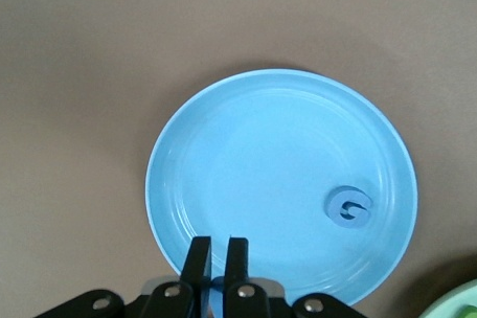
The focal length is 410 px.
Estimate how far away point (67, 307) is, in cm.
10.9
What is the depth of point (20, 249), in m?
0.359
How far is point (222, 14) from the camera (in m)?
0.295
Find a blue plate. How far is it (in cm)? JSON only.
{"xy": [279, 158], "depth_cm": 31.0}
